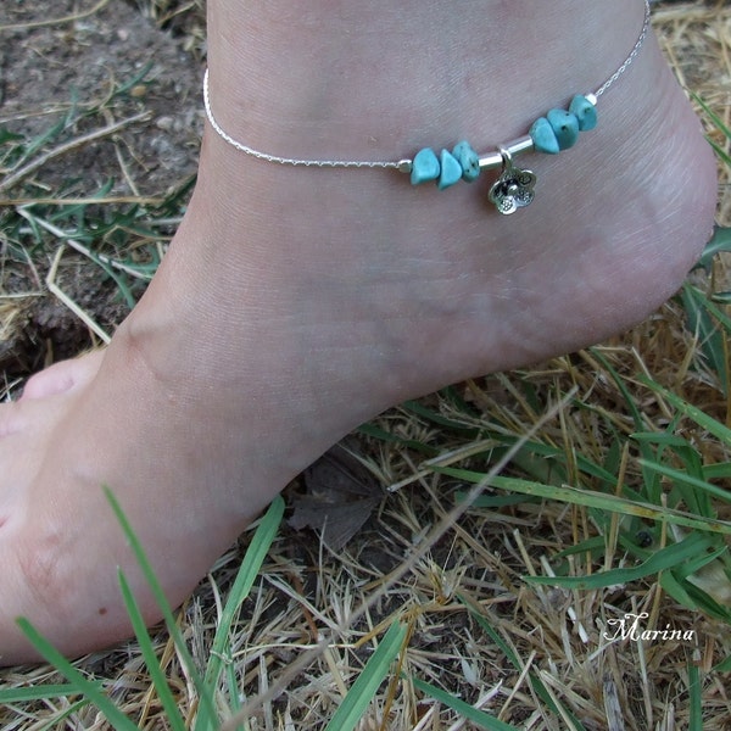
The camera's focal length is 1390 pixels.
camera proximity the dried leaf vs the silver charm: The silver charm
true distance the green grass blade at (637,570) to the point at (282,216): 10.5 cm
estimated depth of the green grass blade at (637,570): 29.1 cm
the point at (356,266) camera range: 29.0 cm
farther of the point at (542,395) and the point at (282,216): The point at (542,395)
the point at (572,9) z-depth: 27.5 cm
